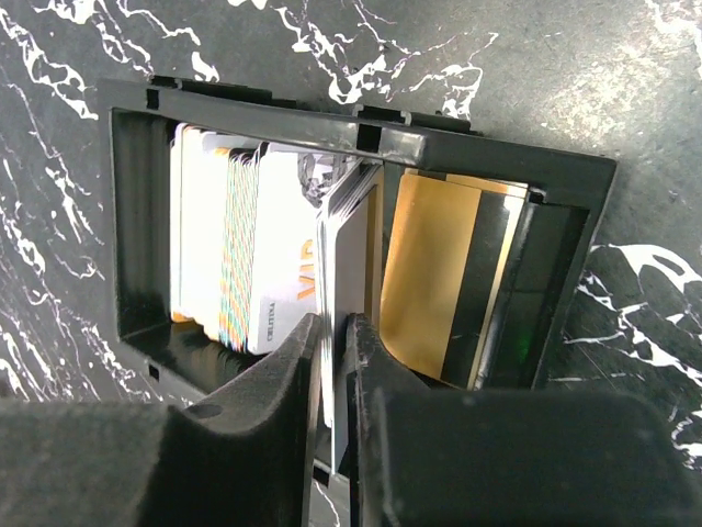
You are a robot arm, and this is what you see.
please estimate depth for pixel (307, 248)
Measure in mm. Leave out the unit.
182
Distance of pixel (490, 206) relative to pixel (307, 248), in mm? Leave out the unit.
70
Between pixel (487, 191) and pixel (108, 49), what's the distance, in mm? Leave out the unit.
271
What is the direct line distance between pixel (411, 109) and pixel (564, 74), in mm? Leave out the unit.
60
